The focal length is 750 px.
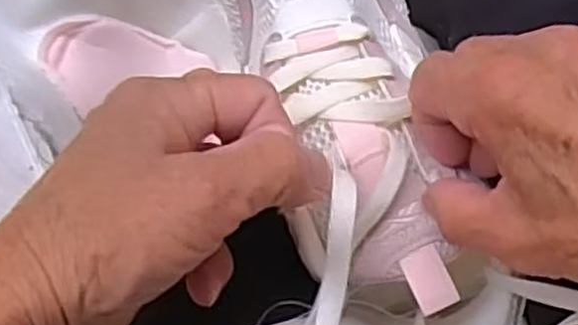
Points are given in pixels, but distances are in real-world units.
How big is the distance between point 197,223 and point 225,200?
10 millimetres

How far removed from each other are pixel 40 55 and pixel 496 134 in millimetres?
293

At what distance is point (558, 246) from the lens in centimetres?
21.3

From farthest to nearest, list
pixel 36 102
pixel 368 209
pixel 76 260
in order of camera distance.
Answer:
pixel 36 102 > pixel 368 209 > pixel 76 260

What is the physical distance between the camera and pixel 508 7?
29.5cm

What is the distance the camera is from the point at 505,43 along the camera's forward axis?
224mm

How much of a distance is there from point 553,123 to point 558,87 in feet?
0.038

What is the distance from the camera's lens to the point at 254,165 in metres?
0.215

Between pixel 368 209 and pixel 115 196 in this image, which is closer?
pixel 115 196

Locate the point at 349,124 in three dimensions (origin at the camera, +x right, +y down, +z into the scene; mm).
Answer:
(23, -14, 282)

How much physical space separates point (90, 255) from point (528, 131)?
12.5cm

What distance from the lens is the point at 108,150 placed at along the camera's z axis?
21.6 centimetres

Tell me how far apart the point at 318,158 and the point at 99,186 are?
0.070 meters

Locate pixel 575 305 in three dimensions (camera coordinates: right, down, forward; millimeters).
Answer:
(108, 54, 275)

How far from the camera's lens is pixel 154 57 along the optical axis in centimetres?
47.3

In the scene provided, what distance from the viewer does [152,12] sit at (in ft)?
1.563

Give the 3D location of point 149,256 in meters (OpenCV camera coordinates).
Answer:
(-0.036, 0.024, 0.201)

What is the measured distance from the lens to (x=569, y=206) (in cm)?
20.7

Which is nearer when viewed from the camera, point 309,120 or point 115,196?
point 115,196

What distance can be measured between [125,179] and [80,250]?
22 mm

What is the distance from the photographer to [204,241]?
0.210m

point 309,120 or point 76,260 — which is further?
point 309,120

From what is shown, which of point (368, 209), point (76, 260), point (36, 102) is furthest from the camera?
point (36, 102)
